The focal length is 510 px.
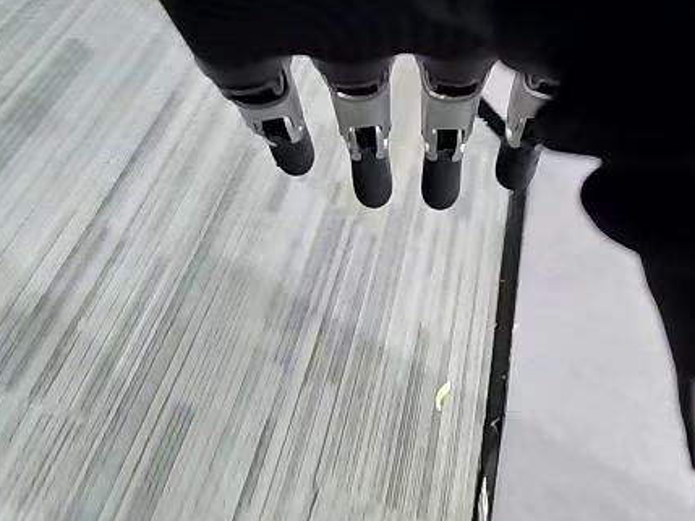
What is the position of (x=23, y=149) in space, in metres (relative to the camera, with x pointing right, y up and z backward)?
(-0.332, 0.116, -0.579)

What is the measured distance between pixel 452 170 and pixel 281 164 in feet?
0.19

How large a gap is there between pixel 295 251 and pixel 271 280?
0.195 ft

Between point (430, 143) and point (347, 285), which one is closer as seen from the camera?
point (430, 143)

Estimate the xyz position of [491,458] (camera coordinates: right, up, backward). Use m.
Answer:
(0.254, -0.350, -0.869)

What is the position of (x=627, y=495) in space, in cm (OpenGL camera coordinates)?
(40.9, -34.5, -69.7)

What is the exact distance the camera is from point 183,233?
2.194 feet

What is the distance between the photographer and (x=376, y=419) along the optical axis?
32.36 inches

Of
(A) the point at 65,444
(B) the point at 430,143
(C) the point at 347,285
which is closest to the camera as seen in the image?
(B) the point at 430,143

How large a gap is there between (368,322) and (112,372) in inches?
14.76

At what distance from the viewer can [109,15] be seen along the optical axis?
0.65 metres

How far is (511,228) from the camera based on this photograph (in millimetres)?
1085

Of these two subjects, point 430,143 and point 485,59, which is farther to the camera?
point 430,143

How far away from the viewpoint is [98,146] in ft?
2.04

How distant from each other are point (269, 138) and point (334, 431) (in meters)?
0.68

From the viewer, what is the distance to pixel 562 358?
0.86 metres

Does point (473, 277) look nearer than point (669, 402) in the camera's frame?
No

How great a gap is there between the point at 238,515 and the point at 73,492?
192 millimetres

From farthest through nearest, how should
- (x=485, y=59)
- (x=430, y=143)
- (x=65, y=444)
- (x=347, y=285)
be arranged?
(x=347, y=285) > (x=65, y=444) > (x=430, y=143) > (x=485, y=59)

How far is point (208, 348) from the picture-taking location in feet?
2.19

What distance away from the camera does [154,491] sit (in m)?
0.61

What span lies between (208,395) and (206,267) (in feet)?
0.53

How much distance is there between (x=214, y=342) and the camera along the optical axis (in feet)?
2.21
